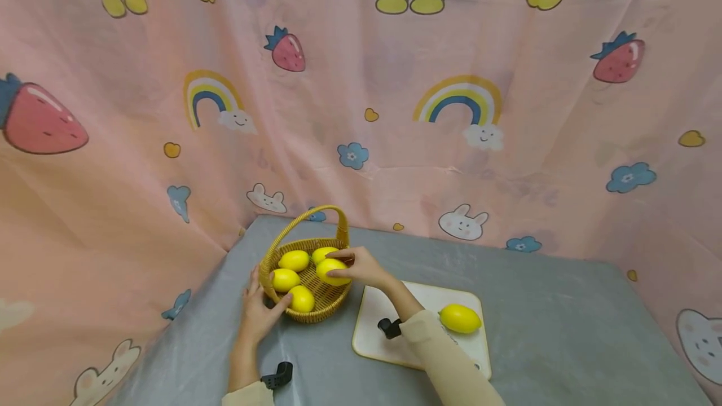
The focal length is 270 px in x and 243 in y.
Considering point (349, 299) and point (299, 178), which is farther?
point (299, 178)

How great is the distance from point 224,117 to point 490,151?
63.9cm

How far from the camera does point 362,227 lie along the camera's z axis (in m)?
0.81

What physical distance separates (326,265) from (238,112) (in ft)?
1.47

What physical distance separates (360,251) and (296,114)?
0.38 meters

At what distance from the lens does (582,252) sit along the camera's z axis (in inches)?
27.19

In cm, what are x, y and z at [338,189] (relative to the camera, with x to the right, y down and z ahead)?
(-3.4, -4.2, 74.7)

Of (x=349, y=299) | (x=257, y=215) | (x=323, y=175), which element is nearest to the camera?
(x=349, y=299)

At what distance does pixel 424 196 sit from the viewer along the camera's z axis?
72.9cm

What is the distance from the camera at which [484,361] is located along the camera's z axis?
0.51 metres

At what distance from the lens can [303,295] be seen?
0.58 metres

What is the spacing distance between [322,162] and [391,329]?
1.479ft

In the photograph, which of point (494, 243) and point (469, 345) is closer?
point (469, 345)

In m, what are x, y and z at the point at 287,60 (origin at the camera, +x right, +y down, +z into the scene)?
(-0.131, -0.327, 0.563)

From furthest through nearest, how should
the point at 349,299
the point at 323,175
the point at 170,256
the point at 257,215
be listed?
the point at 257,215 → the point at 323,175 → the point at 349,299 → the point at 170,256

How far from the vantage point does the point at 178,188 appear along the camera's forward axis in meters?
0.52

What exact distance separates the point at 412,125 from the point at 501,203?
32.0 cm

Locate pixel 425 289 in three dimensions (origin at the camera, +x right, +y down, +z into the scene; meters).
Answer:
(0.177, 0.226, 0.644)

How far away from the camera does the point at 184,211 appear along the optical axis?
1.775 ft

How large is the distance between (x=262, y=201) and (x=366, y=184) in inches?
13.11

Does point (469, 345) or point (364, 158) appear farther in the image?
point (364, 158)

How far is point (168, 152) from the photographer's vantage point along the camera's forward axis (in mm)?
472

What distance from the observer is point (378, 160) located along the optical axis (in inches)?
26.93
